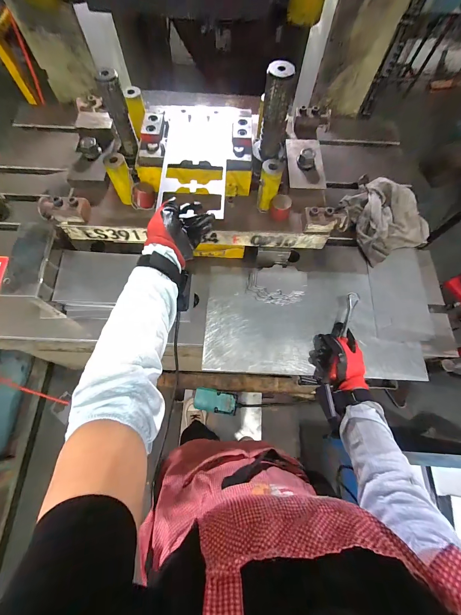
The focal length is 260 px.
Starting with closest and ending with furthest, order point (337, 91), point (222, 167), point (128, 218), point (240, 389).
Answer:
point (222, 167) → point (128, 218) → point (337, 91) → point (240, 389)

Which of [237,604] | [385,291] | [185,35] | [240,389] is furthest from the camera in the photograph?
[185,35]

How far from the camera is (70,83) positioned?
83.3 cm

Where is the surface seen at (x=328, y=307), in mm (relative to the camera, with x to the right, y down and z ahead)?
(237, 1, 638)

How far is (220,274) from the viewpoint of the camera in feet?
2.20

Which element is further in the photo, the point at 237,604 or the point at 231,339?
the point at 231,339

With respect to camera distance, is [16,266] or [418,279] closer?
[16,266]

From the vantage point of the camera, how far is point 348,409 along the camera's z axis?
1.540 ft

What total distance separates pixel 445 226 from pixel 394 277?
129.6 cm

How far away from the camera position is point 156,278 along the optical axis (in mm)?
365

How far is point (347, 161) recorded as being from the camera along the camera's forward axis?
0.88 metres

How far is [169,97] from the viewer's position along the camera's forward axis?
124.4 centimetres

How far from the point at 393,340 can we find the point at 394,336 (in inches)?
0.45

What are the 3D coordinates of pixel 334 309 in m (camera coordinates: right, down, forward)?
(0.253, 0.006, 0.641)

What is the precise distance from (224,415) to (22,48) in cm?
164.1

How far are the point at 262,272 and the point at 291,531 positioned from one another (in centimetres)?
48.3

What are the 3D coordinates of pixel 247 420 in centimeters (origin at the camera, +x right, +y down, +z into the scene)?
(8.5, 56.7, 132.3)

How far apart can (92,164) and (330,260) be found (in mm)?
618

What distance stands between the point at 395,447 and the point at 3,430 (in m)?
1.62

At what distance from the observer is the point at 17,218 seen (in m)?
0.77

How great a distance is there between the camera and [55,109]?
3.454 feet

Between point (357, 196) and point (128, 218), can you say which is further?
point (357, 196)

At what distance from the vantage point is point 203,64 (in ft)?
6.38
